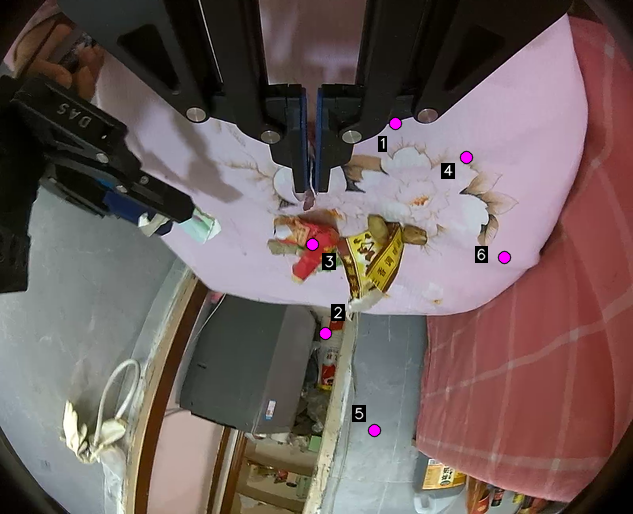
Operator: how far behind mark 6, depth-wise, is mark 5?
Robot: 12.8 inches more distance.
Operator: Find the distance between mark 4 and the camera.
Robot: Depth: 4.8 inches.
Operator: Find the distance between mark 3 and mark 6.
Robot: About 7.1 inches.
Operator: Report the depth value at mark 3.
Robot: About 7.3 inches from the camera.
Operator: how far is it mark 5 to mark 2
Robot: They're about 43.6 inches apart.
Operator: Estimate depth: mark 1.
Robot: Roughly 4.7 inches.
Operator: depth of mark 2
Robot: Maybe 63.0 inches.
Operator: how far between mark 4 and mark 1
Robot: approx 2.0 inches
